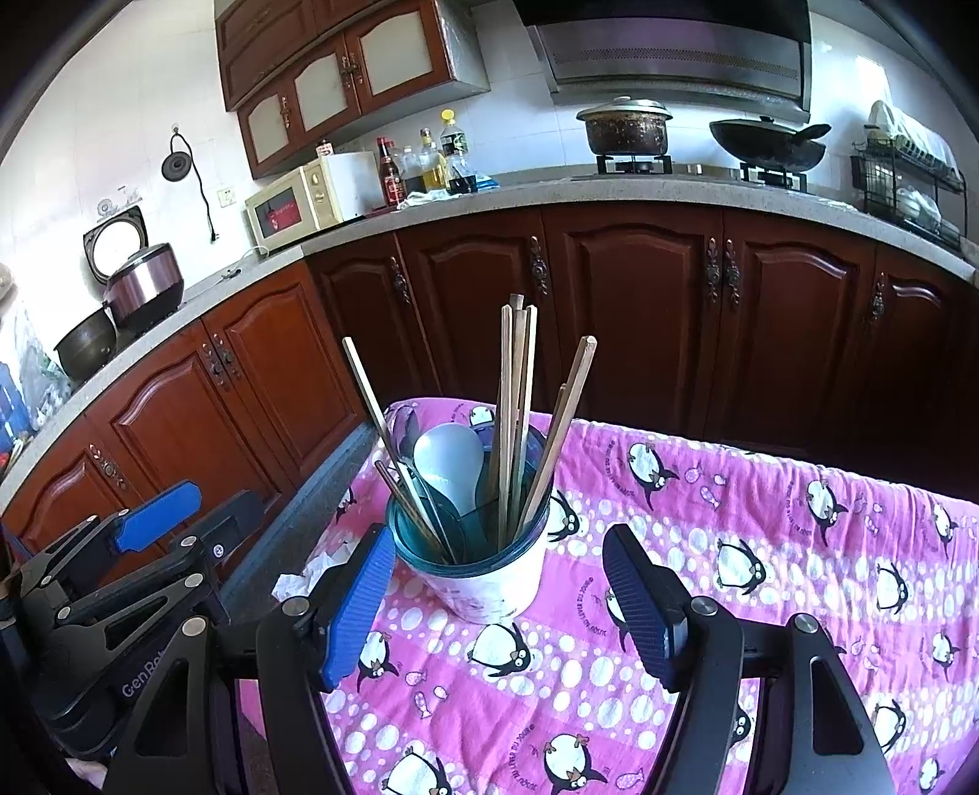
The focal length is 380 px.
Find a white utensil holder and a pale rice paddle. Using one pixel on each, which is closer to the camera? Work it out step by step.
White utensil holder: at (489, 581), depth ≈ 22.7 cm
Pale rice paddle: at (447, 464), depth ≈ 29.5 cm
Compare the depths: 22.7 < 29.5
Closer to the camera: white utensil holder
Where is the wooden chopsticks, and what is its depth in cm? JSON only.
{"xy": [513, 416], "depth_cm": 25.1}
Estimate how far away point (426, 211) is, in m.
0.80
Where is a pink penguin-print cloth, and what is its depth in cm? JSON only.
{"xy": [765, 550], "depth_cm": 27.3}
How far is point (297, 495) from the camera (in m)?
1.17
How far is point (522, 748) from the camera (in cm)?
20.4
